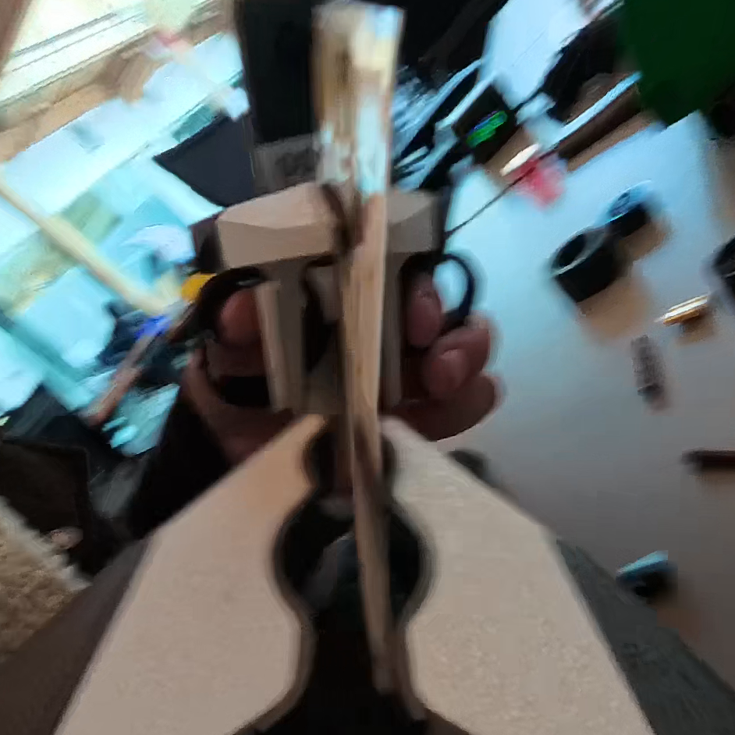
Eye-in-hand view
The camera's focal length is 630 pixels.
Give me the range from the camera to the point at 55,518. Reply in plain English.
Looks like 29.3 cm.
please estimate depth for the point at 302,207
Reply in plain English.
Somewhere near 14.6 cm.
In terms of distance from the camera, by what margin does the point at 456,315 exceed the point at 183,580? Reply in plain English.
The point at 456,315 is 14.2 cm farther back.
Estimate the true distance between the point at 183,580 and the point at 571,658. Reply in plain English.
5.2 cm or so.
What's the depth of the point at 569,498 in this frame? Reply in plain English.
About 27.6 cm from the camera.
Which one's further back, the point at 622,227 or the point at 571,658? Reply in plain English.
Probably the point at 622,227.
